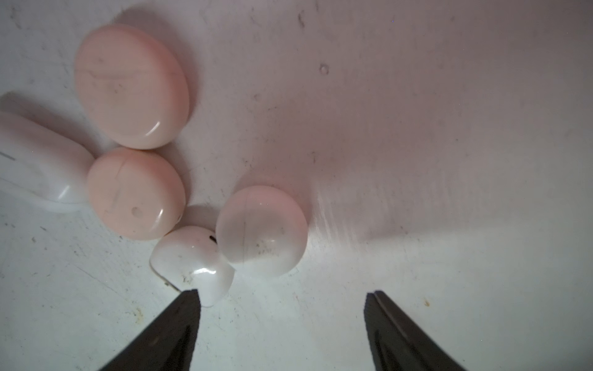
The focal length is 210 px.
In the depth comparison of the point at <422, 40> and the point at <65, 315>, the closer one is the point at <422, 40>.
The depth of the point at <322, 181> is 11.3 cm.
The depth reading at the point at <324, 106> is 10.1 cm.
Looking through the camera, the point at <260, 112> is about 10.4 cm away.
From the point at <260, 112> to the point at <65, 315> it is 22.2 cm.
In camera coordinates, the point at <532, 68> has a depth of 8.9 cm.
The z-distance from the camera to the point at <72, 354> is 18.5 cm.
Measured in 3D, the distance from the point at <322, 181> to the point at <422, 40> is 7.3 cm.
